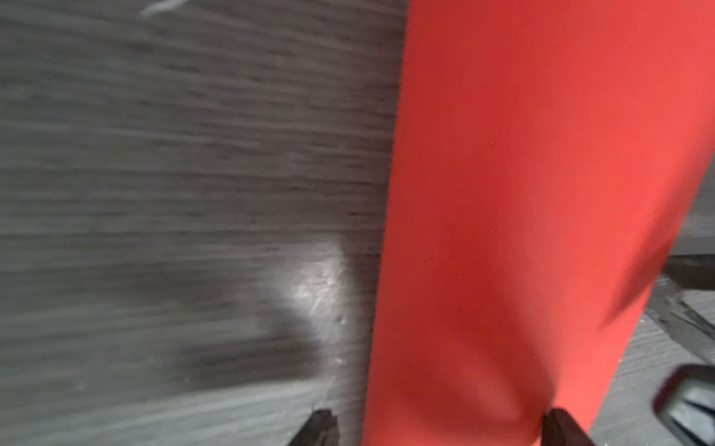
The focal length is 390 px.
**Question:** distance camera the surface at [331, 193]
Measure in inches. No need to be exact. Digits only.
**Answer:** 4

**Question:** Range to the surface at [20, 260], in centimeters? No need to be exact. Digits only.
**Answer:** 8

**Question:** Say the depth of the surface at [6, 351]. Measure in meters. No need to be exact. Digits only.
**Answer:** 0.09

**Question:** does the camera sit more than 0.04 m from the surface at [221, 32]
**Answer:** Yep

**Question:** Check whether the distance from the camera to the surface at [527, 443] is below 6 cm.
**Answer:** Nope

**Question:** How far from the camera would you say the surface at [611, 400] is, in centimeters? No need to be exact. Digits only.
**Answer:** 16

